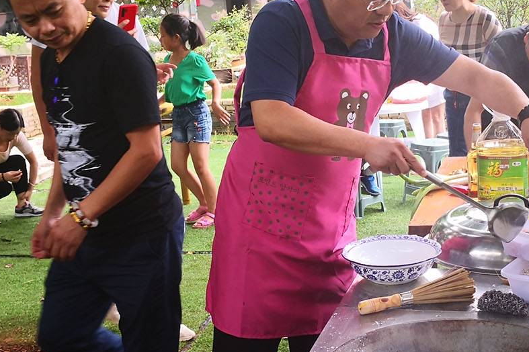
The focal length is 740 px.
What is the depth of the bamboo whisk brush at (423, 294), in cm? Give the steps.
Edge pixels: (358, 303), (475, 288)
Real size across the view ~ 32.2 cm
Apparent size = sqrt((475 - 358)**2 + (303 - 288)**2) = 118 px
Distance = focal length * real size / apparent size = 740 * 32.2 / 118 = 201.9 cm
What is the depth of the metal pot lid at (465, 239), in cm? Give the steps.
Edge pixels: (453, 208), (496, 274)
Real size across the view ~ 24.9 cm
Apparent size = sqrt((496 - 453)**2 + (274 - 208)**2) = 79 px
Distance = focal length * real size / apparent size = 740 * 24.9 / 79 = 233.2 cm
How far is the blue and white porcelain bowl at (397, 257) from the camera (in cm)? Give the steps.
Edge pixels: (342, 252), (440, 252)
Real size across the view ~ 30.0 cm
Apparent size = 440 - 342 = 98 px
Distance = focal length * real size / apparent size = 740 * 30.0 / 98 = 226.5 cm
